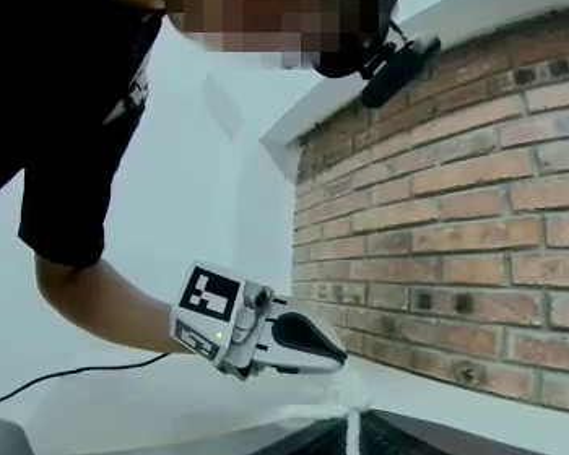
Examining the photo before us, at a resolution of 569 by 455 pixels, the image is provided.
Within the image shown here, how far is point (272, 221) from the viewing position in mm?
886

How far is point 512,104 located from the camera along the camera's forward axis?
0.31 metres

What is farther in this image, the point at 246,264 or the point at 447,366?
the point at 246,264

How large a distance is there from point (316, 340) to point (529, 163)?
0.42m

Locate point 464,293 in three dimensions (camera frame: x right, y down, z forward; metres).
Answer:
(0.295, 0.098, 0.326)

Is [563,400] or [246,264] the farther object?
[246,264]

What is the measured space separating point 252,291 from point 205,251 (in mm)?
602

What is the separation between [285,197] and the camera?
36.11 inches

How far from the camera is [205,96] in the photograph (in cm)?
99.1

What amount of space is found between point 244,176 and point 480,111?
2.328 feet

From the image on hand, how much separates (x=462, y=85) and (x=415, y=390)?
606 millimetres

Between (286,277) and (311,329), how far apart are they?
0.59 meters

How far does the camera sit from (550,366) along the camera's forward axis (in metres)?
0.17

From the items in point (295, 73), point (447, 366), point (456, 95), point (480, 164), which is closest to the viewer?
point (447, 366)

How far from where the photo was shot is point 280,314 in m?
0.28

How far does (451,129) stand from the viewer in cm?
42.0

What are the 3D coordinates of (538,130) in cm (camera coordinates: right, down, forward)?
(38.2, -19.1, 26.8)

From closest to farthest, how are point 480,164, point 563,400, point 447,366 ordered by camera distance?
1. point 563,400
2. point 447,366
3. point 480,164

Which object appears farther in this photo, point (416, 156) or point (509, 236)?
point (416, 156)

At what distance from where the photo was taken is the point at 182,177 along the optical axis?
90.5cm

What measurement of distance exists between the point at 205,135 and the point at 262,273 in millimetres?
558

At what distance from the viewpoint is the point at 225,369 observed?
0.26 m

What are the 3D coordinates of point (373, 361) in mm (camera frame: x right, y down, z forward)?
(188, 295, 464)
